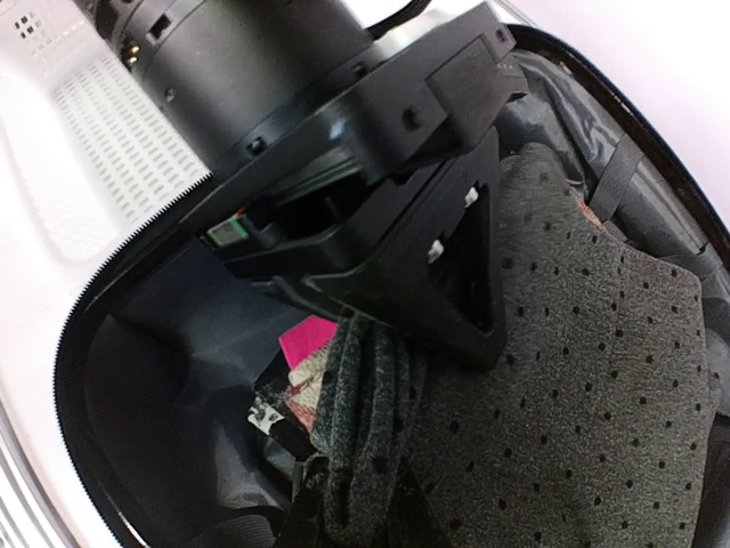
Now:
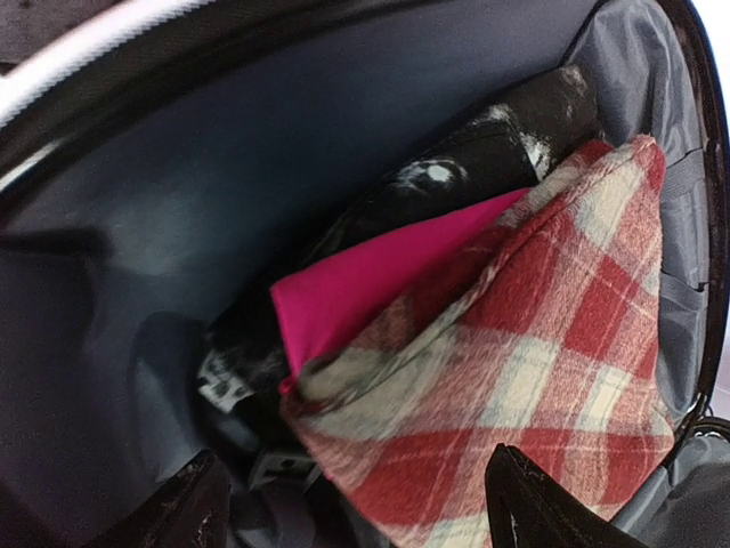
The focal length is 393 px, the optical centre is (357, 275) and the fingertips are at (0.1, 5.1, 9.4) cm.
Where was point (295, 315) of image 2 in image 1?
[291, 349]
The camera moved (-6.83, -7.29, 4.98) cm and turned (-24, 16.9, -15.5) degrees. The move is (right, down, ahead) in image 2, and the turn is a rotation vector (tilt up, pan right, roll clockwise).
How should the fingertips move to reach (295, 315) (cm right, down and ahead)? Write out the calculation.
In image 1: (291, 349)
Lens distortion: small
Corrected for the turn = (291, 349) rotated by (24, -16.9, 15.5) degrees = (162, 141)
Shift in y = 141 - 315 = -174 px
Pixels from centre = 141 - 275 = -134 px
Depth = (focal length * move down - pixels from centre * move ahead) / shift = (393 * (-7.29) - (-134) * 4.98) / (-174) = (-2864.97 - (-667.32)) / (-174) = -2197.65 / (-174) = 12.6 cm
Right of the camera = (x - centre x) * depth / focal length = (295 - 357) * 12.6 / 393 = -2.0 cm
Down from the camera = (y - centre y) * depth / focal length = (315 - 275) * 12.6 / 393 = 1.3 cm
From the fingertips = (right, down, depth) - fingertips = (-2.0, 1.3, 12.6) - (0.1, 5.1, 9.4) = (-2.1, -3.8, 3.2) cm
Is that point where the fingertips would close? no
